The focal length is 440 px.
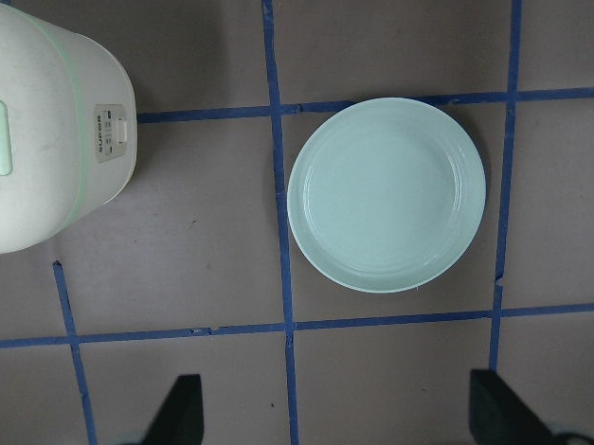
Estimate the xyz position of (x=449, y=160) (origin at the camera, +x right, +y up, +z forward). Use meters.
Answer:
(0.155, 0.063, 0.443)

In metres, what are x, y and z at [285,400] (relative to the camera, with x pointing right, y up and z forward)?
(-0.014, -0.215, 0.530)

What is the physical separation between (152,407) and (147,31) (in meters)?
0.422

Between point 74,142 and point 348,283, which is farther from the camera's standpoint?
point 348,283

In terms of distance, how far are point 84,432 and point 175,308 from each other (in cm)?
20.7

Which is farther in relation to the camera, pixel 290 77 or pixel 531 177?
pixel 531 177

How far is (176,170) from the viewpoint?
0.455m

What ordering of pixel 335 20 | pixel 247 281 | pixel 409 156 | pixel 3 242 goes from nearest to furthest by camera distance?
pixel 3 242 < pixel 335 20 < pixel 409 156 < pixel 247 281

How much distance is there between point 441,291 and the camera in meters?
0.494

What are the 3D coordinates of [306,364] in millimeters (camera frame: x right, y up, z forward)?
(11, -167, 517)

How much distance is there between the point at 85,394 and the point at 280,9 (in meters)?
0.484

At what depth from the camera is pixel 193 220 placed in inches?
18.48

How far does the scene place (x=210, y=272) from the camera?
485 mm

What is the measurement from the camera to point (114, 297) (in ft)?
1.614

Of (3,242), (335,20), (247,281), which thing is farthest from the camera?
(247,281)

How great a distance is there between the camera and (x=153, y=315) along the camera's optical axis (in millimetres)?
498

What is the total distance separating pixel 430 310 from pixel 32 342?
18.02 inches

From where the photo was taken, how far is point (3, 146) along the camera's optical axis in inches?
10.48

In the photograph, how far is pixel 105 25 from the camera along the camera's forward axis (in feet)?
1.370

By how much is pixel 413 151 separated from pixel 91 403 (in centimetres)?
47.5

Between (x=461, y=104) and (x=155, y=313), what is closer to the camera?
(x=461, y=104)

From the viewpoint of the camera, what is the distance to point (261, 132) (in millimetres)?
446

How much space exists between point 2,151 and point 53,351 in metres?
0.326
